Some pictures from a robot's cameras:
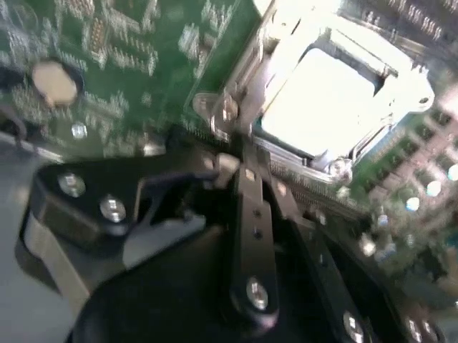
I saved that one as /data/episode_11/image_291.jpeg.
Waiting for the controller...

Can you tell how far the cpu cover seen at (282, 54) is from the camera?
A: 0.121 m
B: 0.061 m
A
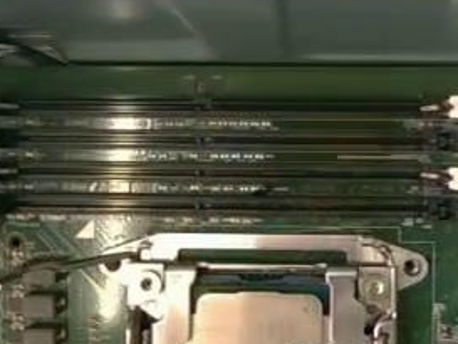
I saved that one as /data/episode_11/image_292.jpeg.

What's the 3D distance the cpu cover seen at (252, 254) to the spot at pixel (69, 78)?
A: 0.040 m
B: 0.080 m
B
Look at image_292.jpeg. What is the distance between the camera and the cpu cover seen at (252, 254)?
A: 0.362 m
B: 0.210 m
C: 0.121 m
B
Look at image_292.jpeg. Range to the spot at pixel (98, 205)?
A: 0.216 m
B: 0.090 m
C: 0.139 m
A
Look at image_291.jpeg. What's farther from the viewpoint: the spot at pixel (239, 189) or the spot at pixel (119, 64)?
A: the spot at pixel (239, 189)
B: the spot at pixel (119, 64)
B
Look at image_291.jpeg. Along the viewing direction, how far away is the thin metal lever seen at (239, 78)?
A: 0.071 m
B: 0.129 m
B
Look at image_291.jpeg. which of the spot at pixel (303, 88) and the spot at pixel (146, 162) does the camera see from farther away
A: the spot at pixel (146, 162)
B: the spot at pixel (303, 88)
B
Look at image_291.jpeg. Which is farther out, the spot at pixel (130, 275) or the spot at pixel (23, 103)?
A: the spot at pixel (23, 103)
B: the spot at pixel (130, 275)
A
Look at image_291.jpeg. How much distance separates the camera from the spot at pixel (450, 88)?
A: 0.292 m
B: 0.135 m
B
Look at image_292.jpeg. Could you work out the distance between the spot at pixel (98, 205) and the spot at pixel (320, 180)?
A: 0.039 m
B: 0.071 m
B
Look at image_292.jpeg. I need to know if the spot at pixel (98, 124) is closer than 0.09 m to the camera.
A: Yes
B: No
B
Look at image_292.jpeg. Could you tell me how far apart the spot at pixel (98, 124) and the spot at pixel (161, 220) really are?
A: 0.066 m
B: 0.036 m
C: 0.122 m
B
